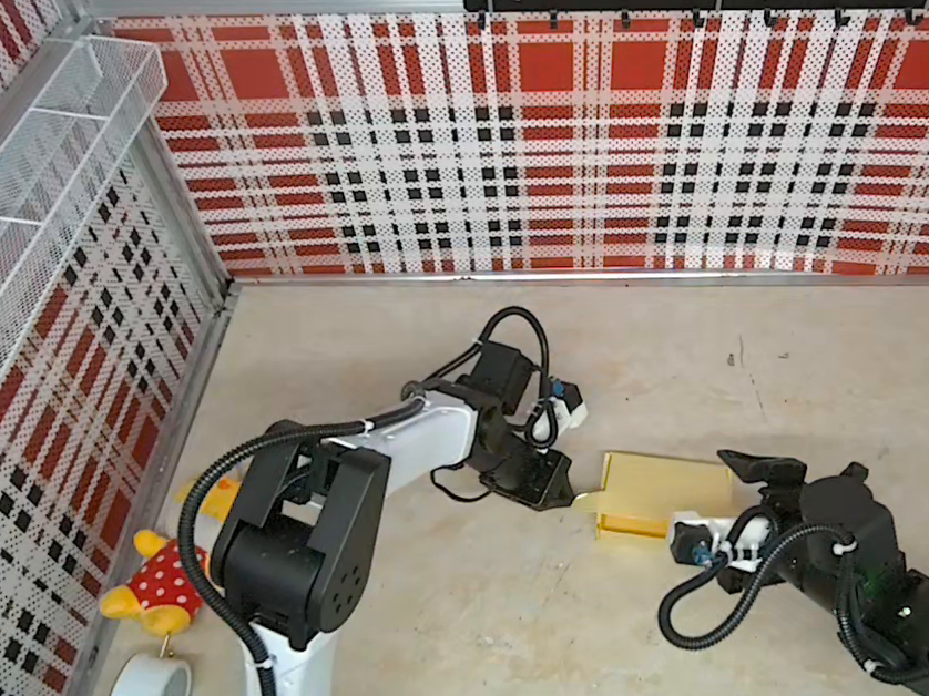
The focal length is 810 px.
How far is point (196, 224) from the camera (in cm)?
117.7
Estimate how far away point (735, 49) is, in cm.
99.1
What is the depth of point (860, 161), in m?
1.129
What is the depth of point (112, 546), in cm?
101.7
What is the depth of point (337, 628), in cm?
56.5
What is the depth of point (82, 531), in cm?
94.1
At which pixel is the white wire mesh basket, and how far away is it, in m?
(27, 205), 0.781 m
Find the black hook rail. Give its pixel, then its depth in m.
(481, 3), 0.898 m
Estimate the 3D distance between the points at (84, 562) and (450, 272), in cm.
63.3
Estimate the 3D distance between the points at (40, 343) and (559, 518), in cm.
60.4
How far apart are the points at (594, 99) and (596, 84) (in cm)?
2.2
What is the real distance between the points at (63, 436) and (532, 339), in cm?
53.5
